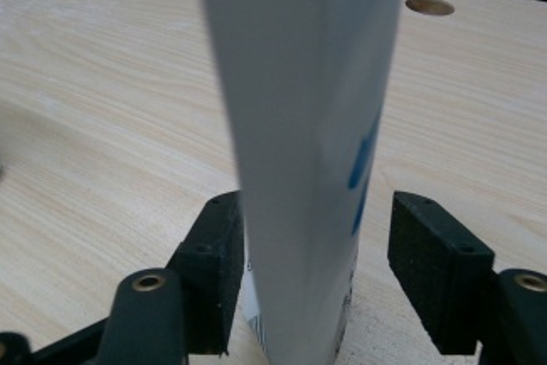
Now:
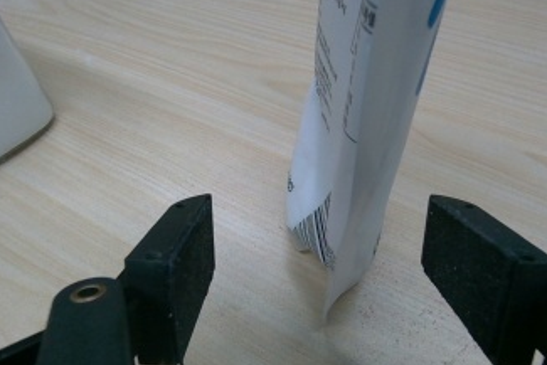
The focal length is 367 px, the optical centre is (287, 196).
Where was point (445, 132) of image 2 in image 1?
[424, 190]
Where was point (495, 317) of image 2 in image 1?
on the gripper
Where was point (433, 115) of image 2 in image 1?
[412, 171]
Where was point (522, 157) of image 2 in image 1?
[506, 220]
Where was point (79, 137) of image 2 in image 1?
[27, 194]
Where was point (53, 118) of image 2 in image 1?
out of view
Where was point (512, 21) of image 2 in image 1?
[494, 66]
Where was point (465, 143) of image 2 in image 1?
[445, 204]
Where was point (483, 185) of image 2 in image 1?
hidden
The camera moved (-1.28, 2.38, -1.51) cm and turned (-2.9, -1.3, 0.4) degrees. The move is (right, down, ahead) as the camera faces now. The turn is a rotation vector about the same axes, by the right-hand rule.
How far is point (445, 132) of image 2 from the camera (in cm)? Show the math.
In image 1: (424, 190)
Lens distortion: small
With the camera's turn undone = (424, 190) rotated by (2.9, 1.3, -0.4) degrees = (434, 170)
Shift in y = 170 - 132 = 38 px
Pixels from centre = 170 - 196 = -26 px
Depth = (focal length · move down - pixels from centre · move ahead) / shift = (367 · 2.38 - (-26) · (-1.51)) / 38 = (873.46 - 39.26) / 38 = 834.2 / 38 = 22.0 cm
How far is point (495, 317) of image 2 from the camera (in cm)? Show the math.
In image 1: it moves with the camera, so can't triangulate
Depth by eye ≈ 7.2 cm
